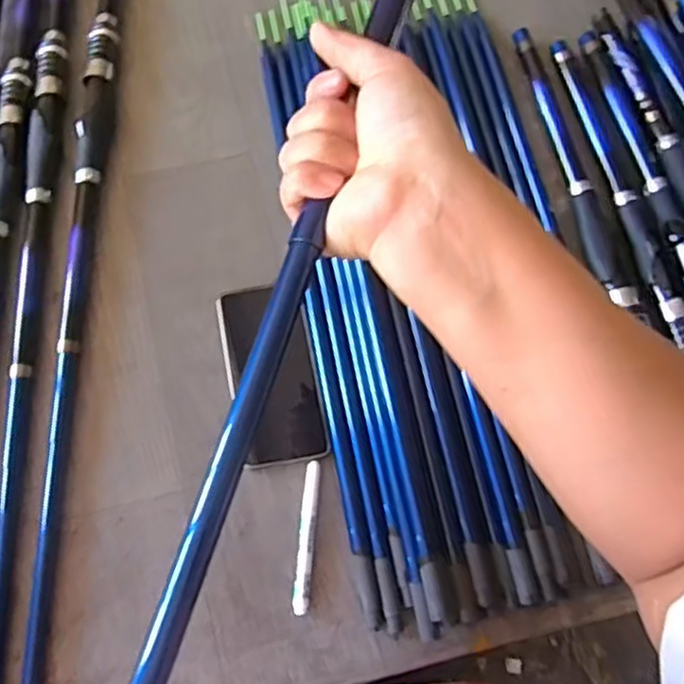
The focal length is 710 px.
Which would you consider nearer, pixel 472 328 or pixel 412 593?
pixel 472 328

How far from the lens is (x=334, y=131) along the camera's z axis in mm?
333

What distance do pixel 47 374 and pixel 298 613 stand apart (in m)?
0.291

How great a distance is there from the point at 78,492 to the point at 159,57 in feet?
1.433

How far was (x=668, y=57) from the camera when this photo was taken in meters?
0.680

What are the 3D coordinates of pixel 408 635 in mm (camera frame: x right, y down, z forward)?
(52, 232, 544)

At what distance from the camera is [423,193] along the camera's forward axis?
0.302 m

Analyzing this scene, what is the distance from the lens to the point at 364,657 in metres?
0.535

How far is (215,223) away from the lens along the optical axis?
65.9 centimetres

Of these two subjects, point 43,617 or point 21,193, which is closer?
point 43,617

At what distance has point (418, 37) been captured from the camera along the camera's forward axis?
74.6 cm

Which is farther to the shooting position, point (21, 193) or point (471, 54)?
point (471, 54)

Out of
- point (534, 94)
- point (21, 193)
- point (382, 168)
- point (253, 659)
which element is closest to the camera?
point (382, 168)

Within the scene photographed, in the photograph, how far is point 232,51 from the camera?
0.731 metres

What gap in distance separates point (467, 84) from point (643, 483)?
1.751ft

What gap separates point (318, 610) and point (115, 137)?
47.4 cm

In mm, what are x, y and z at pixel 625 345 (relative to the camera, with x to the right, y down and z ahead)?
(116, 3, 299)

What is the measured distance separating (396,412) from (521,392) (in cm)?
27.5

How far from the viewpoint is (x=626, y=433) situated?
29.5 centimetres

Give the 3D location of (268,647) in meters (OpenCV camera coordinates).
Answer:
(-0.058, 0.239, 0.530)

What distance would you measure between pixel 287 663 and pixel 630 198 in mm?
509

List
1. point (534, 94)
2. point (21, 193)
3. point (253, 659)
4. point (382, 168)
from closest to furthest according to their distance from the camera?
point (382, 168)
point (253, 659)
point (21, 193)
point (534, 94)

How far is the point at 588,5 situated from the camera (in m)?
0.768
